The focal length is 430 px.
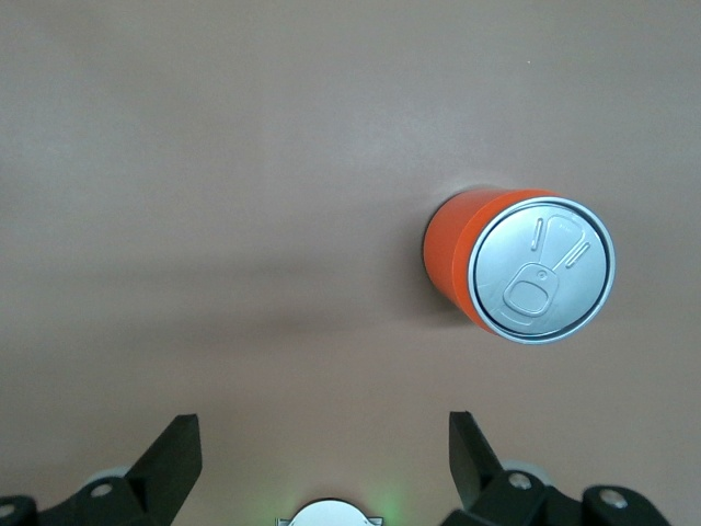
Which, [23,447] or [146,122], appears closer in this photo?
[146,122]

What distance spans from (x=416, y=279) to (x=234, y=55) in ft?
1.394

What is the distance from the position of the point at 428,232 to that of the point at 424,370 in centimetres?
23.3

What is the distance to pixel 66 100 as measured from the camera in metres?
0.606

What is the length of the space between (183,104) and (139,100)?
0.063 m

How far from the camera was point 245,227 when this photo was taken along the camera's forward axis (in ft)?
2.118

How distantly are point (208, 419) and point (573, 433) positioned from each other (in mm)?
620

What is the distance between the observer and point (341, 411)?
0.705 meters

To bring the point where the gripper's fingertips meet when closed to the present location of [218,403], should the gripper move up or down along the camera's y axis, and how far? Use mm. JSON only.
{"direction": "down", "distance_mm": 170}

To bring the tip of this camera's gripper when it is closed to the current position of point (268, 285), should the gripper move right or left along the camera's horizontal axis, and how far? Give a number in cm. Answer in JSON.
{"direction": "left", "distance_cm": 12.1}

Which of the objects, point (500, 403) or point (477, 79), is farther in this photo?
point (500, 403)

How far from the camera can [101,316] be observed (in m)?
0.665

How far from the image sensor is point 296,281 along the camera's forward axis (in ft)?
2.174

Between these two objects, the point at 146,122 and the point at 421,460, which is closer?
the point at 146,122

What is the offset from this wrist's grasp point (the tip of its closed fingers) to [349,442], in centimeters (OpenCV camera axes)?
(0.5, 24.0, 55.1)

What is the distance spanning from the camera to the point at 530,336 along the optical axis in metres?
0.473

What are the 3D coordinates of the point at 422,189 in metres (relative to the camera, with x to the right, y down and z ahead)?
(0.104, -0.114, 0.641)

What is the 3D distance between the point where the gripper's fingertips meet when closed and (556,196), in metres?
0.384

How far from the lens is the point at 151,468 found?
11.7 centimetres

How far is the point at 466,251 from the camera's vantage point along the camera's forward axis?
0.469 metres

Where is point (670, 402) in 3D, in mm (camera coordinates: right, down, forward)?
(541, 235, 715)

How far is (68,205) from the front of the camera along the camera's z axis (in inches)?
24.92

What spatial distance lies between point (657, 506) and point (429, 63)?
855 mm

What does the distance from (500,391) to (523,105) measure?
0.455 meters

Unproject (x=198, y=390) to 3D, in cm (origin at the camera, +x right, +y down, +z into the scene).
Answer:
(-25.3, 20.6, 69.2)
